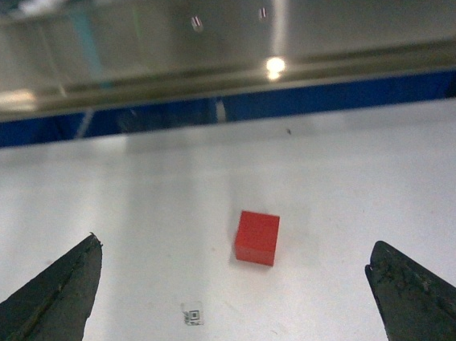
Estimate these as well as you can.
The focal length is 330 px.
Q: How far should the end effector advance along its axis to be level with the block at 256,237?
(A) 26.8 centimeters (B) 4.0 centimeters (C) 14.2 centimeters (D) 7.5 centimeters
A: (C) 14.2 centimeters
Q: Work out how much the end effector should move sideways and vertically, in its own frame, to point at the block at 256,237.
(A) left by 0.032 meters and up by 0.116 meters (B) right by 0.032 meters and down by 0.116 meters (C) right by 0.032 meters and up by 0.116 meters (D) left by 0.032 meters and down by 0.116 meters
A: (B) right by 0.032 meters and down by 0.116 meters
